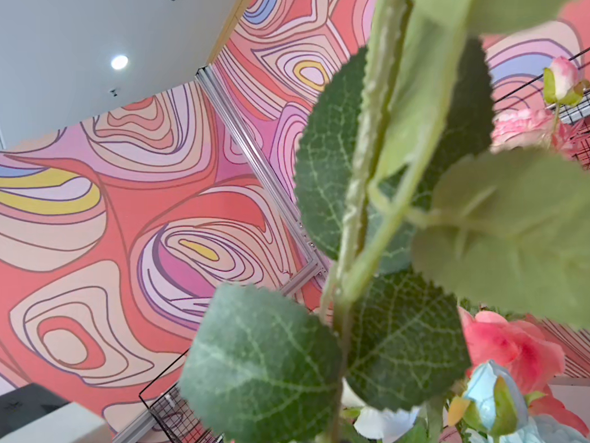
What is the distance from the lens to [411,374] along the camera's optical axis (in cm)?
8.1

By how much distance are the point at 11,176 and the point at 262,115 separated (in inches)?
21.43

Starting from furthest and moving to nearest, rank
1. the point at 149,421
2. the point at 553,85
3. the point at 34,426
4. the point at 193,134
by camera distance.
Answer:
the point at 193,134
the point at 149,421
the point at 553,85
the point at 34,426

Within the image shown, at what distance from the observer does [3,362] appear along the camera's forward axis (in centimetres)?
70.3

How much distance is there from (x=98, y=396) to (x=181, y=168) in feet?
1.638

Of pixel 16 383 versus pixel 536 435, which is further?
pixel 16 383

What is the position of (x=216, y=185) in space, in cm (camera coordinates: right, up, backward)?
(-19.8, 8.3, -99.8)

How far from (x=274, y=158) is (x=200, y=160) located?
0.631 ft

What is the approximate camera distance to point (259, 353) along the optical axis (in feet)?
0.248

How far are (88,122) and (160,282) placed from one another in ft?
1.196

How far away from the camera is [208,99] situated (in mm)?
1053

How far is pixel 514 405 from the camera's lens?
6.63 inches

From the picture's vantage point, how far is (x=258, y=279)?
3.240 feet

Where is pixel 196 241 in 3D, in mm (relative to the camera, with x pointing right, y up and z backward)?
(-234, -49, -934)

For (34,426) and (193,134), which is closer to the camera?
(34,426)

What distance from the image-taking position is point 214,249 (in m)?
0.951

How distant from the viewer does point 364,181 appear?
3.04 inches

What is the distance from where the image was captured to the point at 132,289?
83.8 cm

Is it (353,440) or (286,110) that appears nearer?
(353,440)

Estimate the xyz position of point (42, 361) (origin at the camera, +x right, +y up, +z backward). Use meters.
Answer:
(-0.469, -0.248, -0.729)

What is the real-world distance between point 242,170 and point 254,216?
120 millimetres

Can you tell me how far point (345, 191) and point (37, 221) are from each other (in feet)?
2.865

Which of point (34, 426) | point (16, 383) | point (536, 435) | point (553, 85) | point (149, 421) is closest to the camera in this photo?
point (34, 426)
